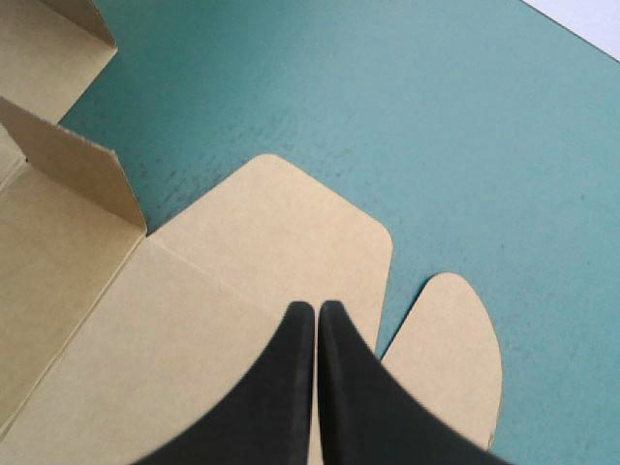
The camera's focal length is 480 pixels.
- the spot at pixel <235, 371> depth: 0.32 metres
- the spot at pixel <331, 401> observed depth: 0.08 metres
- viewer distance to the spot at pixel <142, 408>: 0.30 metres
